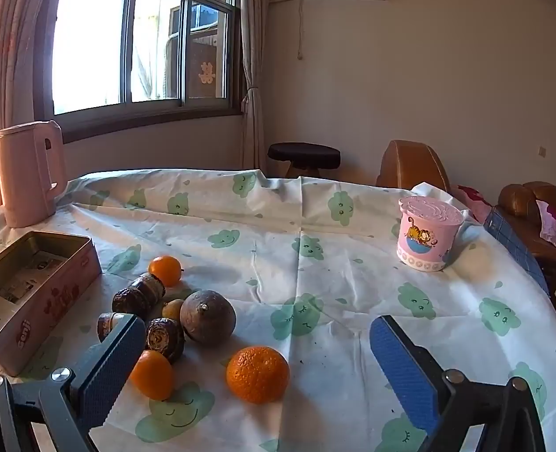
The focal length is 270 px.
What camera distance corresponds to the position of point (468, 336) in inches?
8.91

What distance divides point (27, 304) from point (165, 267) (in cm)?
16.2

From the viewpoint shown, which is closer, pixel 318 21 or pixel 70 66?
pixel 70 66

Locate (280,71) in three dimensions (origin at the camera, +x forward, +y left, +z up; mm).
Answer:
(2323, -51, 1496)

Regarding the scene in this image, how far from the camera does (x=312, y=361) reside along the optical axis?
212mm

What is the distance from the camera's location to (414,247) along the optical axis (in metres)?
0.35

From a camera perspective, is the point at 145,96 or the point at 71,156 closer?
the point at 71,156

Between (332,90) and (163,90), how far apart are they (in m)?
1.46

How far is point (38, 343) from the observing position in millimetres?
169

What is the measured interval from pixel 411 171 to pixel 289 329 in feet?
3.97

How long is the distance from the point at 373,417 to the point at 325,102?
252.0cm

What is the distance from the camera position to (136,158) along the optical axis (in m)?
1.42

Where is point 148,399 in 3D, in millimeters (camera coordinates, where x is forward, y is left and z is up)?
(158, 97, -132)

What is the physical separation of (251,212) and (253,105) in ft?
6.83

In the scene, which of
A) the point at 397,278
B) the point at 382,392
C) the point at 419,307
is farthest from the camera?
the point at 397,278

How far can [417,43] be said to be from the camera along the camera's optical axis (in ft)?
5.68

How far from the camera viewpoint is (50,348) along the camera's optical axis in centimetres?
17.1

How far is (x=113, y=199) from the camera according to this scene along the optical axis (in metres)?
0.47

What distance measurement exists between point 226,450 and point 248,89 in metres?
2.49

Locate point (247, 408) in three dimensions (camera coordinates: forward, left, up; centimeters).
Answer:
(16.6, 2.0, -13.4)

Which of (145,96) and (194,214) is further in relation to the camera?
(145,96)

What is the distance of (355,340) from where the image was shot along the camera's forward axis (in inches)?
9.25

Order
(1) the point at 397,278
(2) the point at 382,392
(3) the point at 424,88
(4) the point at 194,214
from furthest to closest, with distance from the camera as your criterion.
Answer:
(3) the point at 424,88
(4) the point at 194,214
(1) the point at 397,278
(2) the point at 382,392
